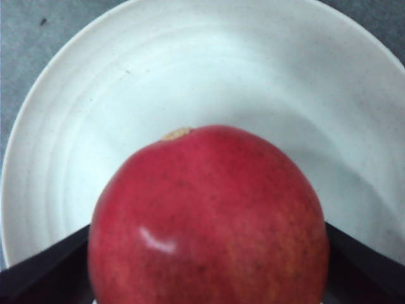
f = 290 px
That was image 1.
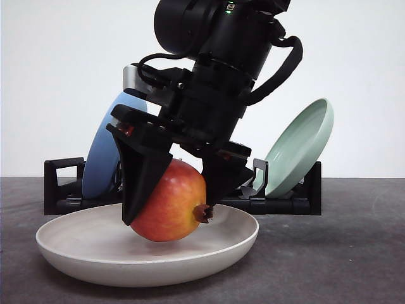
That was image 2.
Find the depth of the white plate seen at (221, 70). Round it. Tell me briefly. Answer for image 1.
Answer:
Roughly 6 inches from the viewpoint.
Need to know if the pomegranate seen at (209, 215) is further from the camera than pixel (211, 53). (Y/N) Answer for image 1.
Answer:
N.
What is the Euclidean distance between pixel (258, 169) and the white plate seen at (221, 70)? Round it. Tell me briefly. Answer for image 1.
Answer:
About 3 inches.
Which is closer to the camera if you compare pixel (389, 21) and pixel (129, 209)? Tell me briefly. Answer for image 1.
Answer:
Pixel (129, 209) is closest.
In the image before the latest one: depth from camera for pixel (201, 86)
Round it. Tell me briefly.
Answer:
Maybe 6 inches.
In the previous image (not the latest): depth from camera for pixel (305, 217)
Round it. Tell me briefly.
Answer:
3 inches from the camera.
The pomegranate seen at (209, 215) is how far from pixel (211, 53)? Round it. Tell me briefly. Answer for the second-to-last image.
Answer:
Estimated: 4 inches.
